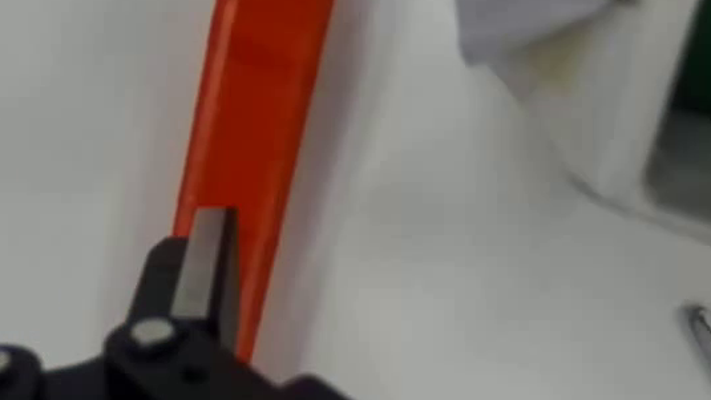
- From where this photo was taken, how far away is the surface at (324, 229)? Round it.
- Estimated at 0.19 m.
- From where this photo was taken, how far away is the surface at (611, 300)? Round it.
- Estimated at 0.20 m.
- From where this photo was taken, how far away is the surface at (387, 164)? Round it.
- Estimated at 0.18 m.
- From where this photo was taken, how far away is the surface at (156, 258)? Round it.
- Estimated at 0.14 m.
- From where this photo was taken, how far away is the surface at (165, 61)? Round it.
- Estimated at 0.18 m.
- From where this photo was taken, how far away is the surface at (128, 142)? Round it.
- Estimated at 0.18 m.
